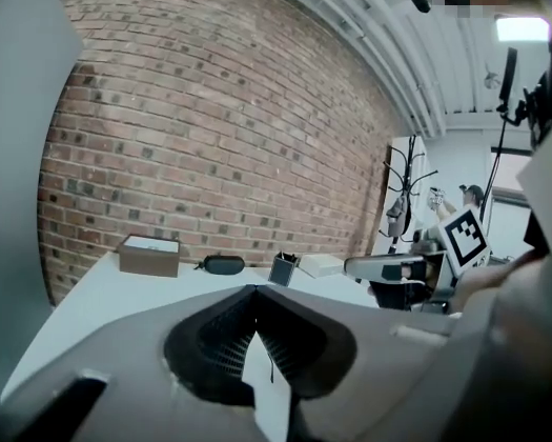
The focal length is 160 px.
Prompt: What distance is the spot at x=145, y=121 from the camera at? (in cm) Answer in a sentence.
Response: Seen from the camera, the spot at x=145, y=121 lies at a depth of 38.7 centimetres.

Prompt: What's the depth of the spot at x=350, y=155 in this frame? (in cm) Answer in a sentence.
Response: The z-distance from the camera to the spot at x=350, y=155 is 101.3 centimetres.

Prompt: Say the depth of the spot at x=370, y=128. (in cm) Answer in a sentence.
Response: The spot at x=370, y=128 lies at roughly 110.9 centimetres from the camera.

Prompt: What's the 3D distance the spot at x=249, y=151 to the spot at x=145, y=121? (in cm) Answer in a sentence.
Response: Between the spot at x=249, y=151 and the spot at x=145, y=121, the distance is 43.0 centimetres.

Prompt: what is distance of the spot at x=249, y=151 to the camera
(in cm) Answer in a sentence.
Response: The spot at x=249, y=151 lies at roughly 63.3 centimetres from the camera.

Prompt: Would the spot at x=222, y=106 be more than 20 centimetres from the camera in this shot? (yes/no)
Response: yes

